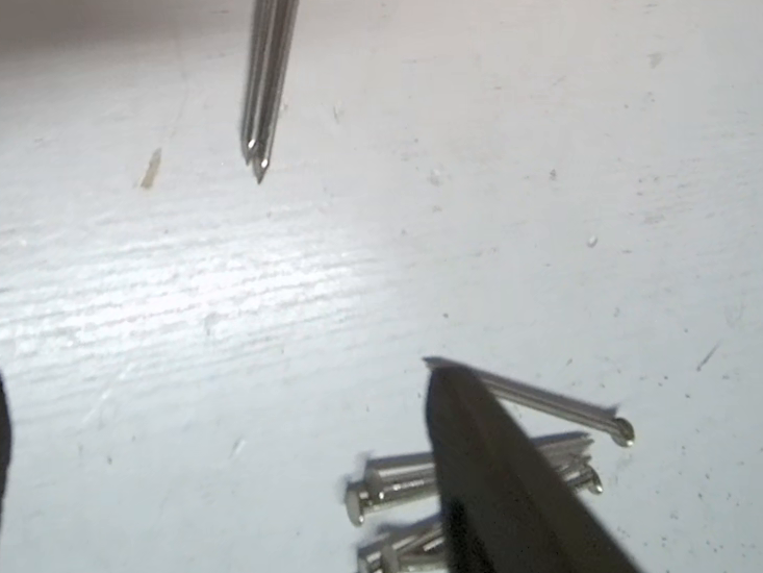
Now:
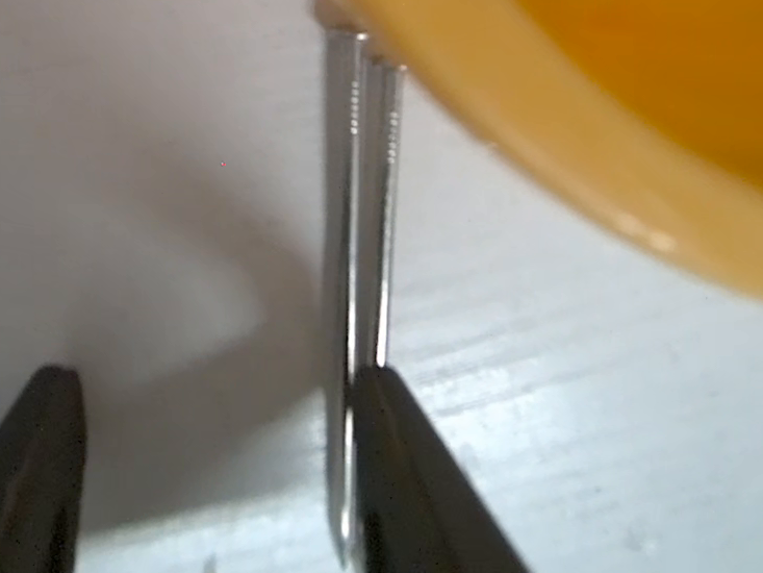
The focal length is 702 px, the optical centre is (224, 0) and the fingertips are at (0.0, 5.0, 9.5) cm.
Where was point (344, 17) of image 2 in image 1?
out of view
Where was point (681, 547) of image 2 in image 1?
[463, 188]
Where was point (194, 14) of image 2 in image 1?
out of view
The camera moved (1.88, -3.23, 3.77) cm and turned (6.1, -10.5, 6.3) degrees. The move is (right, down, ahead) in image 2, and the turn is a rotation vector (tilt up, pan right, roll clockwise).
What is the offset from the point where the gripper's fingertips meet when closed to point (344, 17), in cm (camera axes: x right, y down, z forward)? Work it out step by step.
Match in image 1: out of view, so can't triangulate
Depth: about 10.2 cm
Right of the camera = (x - centre x) * depth / focal length = (344 - 224) * 10.2 / 702 = 1.7 cm
Down from the camera = (y - centre y) * depth / focal length = (17 - 0) * 10.2 / 702 = 0.2 cm
From the fingertips = (right, down, depth) - fingertips = (1.7, 0.2, 10.2) - (0.0, 5.0, 9.5) = (1.7, -4.8, 0.7) cm
Is that point where the fingertips would close? no
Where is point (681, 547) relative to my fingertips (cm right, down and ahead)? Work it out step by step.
Match in image 1: (463, 188)
Lens distortion: small
Corrected for the turn = (463, 188) rotated by (-6.1, 10.5, -6.3) degrees = (657, 253)
Parallax in y = 253 - 547 = -294 px
Pixels from centre = 253 - 0 = 253 px
Depth = (focal length * move down - pixels from centre * move ahead) / parallax = (702 * (-3.23) - 253 * 3.77) / (-294) = (-2267.46 - 953.81) / (-294) = -3221.27 / (-294) = 11.0 cm
Right of the camera: about 7.2 cm
Down from the camera: about 8.0 cm
From the fingertips = (right, down, depth) - fingertips = (7.2, 8.0, 11.0) - (0.0, 5.0, 9.5) = (7.2, 3.0, 1.5) cm
Is that point where the fingertips would close? no
